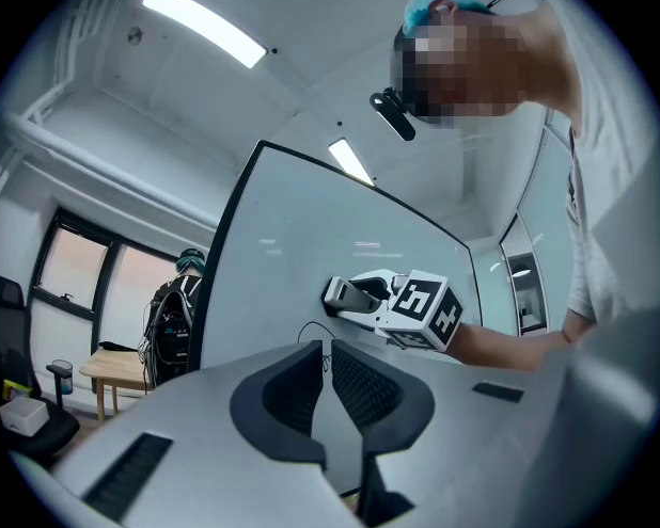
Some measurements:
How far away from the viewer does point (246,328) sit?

I'd say 23.4 cm.

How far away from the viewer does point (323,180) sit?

I'd say 41.7 cm.

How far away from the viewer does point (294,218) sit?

I'd say 33.8 cm.

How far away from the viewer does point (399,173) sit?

I'd say 221.4 cm.

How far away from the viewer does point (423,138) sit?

I'd say 162.4 cm.

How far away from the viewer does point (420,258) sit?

I'd say 51.7 cm.

